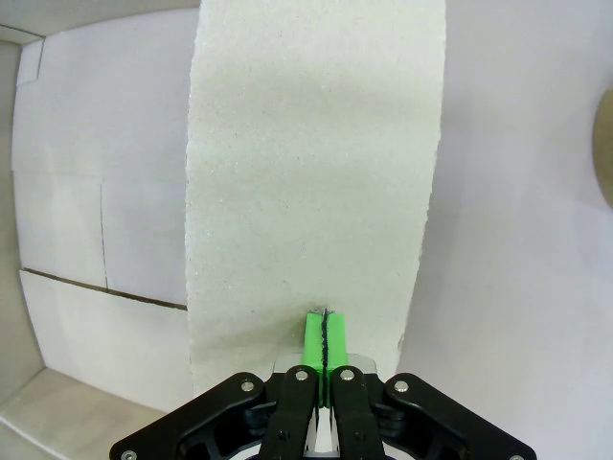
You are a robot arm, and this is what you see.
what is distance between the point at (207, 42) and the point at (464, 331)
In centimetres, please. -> The distance is about 24.1 cm.
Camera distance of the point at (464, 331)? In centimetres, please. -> About 23.4 cm.
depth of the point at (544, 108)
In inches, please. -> Depth: 7.3 in.
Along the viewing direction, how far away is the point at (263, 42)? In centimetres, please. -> Close to 10.9 cm.
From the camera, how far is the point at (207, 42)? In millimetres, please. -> It's 110 mm away.
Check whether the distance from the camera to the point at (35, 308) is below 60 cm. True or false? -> True
